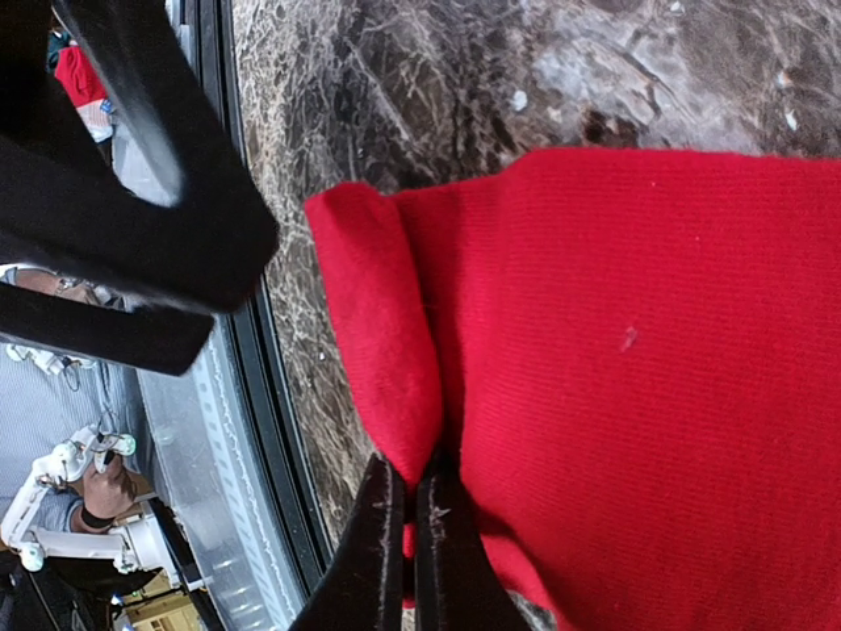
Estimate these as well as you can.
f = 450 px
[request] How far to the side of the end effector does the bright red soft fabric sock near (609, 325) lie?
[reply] About 0.023 m to the right, I think.
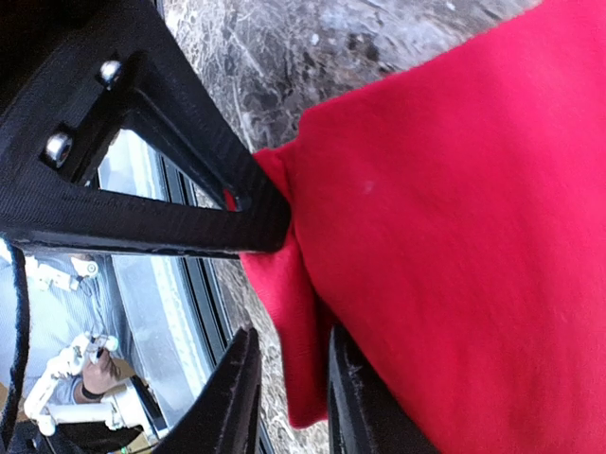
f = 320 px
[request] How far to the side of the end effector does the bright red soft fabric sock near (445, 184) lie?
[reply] About 0.025 m to the right, I think.
